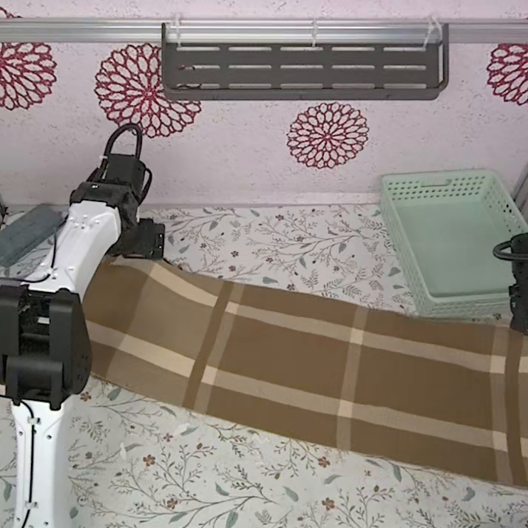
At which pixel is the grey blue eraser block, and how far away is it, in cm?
(18, 238), 114.7 cm
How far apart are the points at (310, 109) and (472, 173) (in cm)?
40.7
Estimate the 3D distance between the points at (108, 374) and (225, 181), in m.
0.512
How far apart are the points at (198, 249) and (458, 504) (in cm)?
66.4
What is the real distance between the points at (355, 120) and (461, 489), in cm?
70.4
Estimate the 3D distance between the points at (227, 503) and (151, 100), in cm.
74.0
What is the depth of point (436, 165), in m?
1.204
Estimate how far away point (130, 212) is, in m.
0.788
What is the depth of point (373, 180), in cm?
123.0
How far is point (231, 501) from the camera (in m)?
0.842
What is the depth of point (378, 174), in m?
1.221
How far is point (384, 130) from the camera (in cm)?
114.4
